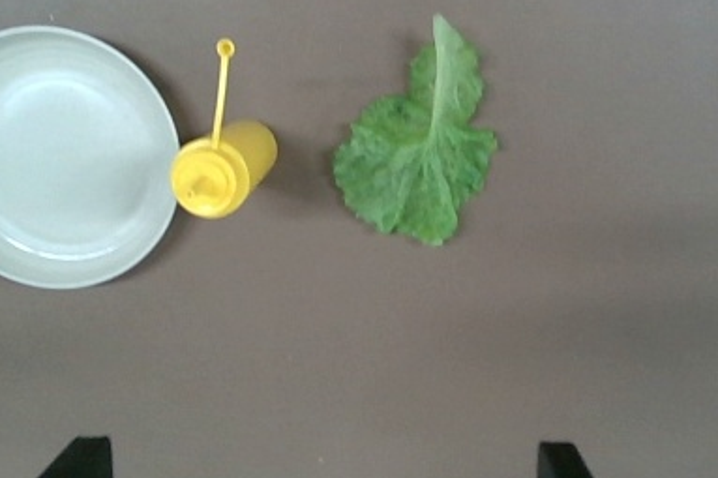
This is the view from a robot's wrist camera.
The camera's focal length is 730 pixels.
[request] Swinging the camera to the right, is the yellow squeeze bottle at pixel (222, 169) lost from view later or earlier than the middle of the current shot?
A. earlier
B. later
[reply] A.
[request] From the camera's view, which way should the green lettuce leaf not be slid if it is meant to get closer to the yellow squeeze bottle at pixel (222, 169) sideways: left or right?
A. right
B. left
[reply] A.
